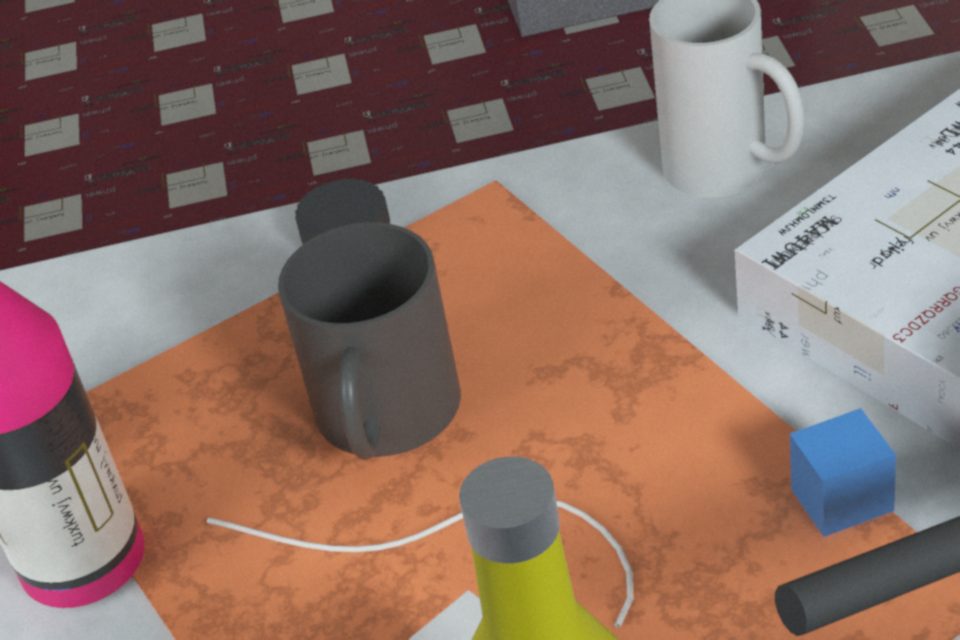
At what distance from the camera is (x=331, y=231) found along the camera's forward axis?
3.251ft

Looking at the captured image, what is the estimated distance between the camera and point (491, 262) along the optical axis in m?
1.107

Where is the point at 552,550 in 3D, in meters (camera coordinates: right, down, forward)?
(0.023, 0.073, 0.565)

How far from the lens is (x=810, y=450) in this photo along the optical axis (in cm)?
89.9

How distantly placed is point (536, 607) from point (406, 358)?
0.392m

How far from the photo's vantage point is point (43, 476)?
88.2 cm

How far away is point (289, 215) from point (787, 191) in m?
0.324

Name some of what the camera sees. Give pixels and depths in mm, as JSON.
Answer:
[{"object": "block", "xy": [842, 472], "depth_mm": 885}]

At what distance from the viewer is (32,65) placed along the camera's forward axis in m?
2.786

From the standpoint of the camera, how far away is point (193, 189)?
248.9 centimetres

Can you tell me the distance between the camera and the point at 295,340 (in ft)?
3.166

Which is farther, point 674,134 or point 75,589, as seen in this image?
point 674,134

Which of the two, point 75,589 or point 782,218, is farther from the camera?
point 782,218

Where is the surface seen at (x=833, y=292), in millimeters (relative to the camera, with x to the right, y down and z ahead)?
(193, -15, 972)

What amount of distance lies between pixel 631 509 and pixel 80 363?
367 millimetres

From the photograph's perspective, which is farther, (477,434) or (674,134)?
(674,134)

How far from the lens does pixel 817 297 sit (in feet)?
3.188

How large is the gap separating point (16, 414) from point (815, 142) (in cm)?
55.6
